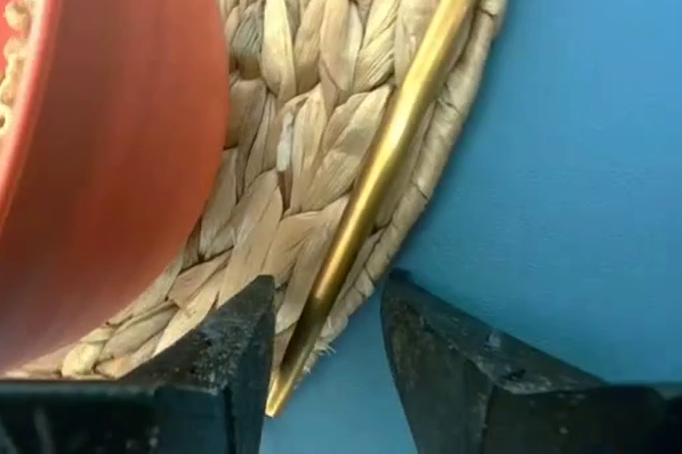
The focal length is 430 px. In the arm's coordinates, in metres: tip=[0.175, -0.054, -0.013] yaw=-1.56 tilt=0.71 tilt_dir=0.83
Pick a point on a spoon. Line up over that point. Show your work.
Spoon: pixel (382, 175)
Spot straight below the gripper: (324, 289)
Error right in the picture: about 0.023 m
Error up in the picture: about 0.023 m
Picture right, in the arm's axes = (cos(yaw), sin(yaw)) = (cos(-1.56), sin(-1.56)) = (0.011, -1.000)
Picture up, in the arm's axes = (-sin(yaw), cos(yaw)) = (1.000, 0.011)
Move = error right * picture right + error up * picture up = 0.023 * (0.011, -1.000) + 0.023 * (1.000, 0.011) = (0.023, -0.023) m
Target = tip + move = (0.175, -0.054) + (0.023, -0.023) = (0.198, -0.077) m
Distance to move = sqrt(0.023^2 + (-0.023)^2) = 0.033 m
Lined up before moving (within 0.02 m)? 0.033 >= 0.02, so no
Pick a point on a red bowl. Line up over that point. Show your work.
Red bowl: pixel (84, 149)
Spot straight below the gripper: (324, 289)
Error right in the picture: about 0.003 m
Error up in the picture: about 0.020 m
Picture right, in the arm's axes = (cos(yaw), sin(yaw)) = (cos(-1.56), sin(-1.56)) = (0.011, -1.000)
Picture up, in the arm's axes = (-sin(yaw), cos(yaw)) = (1.000, 0.011)
Move = error right * picture right + error up * picture up = 0.003 * (0.011, -1.000) + 0.020 * (1.000, 0.011) = (0.020, -0.003) m
Target = tip + move = (0.175, -0.054) + (0.020, -0.003) = (0.195, -0.057) m
Distance to move = sqrt(0.020^2 + (-0.003)^2) = 0.02022 m
Lined up before moving (within 0.02 m)? 0.02022 >= 0.02, so no
